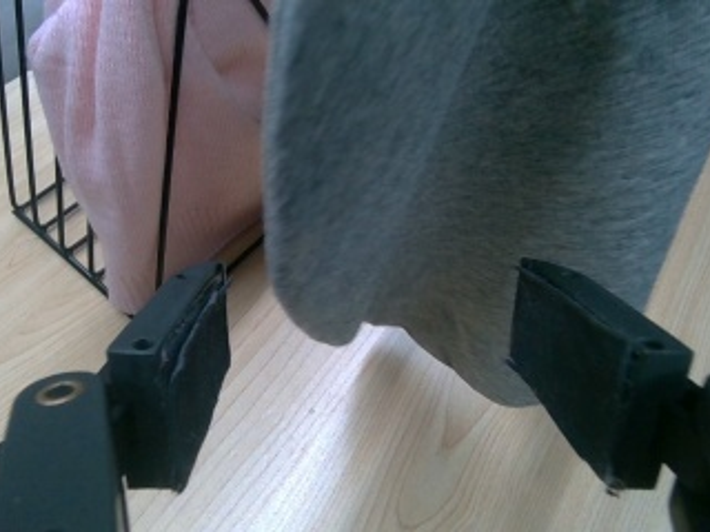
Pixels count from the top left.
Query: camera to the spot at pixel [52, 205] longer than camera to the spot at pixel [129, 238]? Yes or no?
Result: Yes
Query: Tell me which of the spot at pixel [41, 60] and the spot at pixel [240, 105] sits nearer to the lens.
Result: The spot at pixel [41, 60]
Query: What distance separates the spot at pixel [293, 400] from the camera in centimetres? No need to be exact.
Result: Approx. 25 centimetres
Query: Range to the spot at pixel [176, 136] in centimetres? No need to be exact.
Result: Approx. 21 centimetres
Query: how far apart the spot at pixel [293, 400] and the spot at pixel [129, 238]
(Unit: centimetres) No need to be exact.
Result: Approx. 12 centimetres
